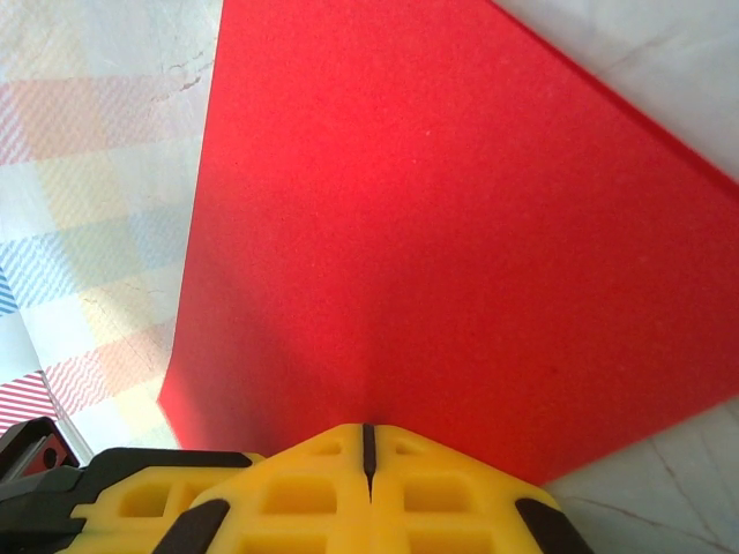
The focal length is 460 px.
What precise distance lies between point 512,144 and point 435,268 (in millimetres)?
21

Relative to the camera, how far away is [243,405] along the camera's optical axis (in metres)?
0.14

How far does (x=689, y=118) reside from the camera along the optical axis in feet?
0.14

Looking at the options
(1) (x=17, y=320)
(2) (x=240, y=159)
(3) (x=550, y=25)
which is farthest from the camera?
(1) (x=17, y=320)

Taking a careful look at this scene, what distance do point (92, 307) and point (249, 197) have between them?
193mm

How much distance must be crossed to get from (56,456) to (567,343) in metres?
0.15

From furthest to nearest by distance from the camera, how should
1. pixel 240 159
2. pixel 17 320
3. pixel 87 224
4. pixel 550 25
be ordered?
1. pixel 17 320
2. pixel 87 224
3. pixel 240 159
4. pixel 550 25

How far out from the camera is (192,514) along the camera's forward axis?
2.34 inches

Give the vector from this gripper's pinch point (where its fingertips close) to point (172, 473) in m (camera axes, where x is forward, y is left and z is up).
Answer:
(0.021, 0.050, -0.014)

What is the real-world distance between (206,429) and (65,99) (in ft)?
0.43

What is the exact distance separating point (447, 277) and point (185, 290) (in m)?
0.10

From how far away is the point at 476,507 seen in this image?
64 mm

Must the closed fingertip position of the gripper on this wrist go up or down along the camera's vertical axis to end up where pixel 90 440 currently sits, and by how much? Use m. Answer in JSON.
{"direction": "down", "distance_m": 0.127}

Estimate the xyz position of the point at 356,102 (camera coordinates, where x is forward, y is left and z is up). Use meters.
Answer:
(0.068, 0.001, 0.026)

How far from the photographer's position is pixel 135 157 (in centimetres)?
13.4

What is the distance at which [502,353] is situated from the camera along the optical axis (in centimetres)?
6.3

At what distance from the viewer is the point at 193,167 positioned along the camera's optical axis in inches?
4.36

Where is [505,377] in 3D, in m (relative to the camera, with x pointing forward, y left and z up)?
(0.065, -0.020, -0.014)

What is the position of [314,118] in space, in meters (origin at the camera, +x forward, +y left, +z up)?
(0.075, 0.008, 0.026)

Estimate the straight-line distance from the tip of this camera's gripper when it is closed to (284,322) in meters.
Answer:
0.03

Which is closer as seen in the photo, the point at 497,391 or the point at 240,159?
the point at 497,391

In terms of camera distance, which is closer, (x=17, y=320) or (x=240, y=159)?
(x=240, y=159)

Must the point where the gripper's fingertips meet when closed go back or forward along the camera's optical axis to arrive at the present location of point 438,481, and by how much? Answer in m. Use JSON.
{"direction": "back", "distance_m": 0.024}

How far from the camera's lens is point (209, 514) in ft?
0.19

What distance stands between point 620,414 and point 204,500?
0.06m

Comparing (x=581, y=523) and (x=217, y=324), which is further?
(x=217, y=324)

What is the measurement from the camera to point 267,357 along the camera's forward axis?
0.375 ft
